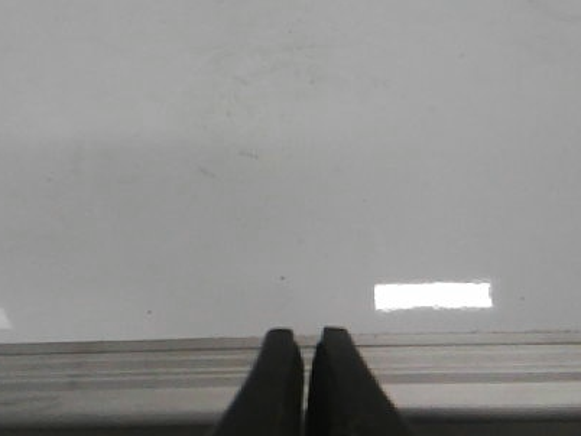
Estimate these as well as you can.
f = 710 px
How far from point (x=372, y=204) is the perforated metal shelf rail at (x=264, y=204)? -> Not visible
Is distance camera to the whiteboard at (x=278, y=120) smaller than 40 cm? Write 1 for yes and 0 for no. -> 1
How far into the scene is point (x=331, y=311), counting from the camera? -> About 18.4 cm
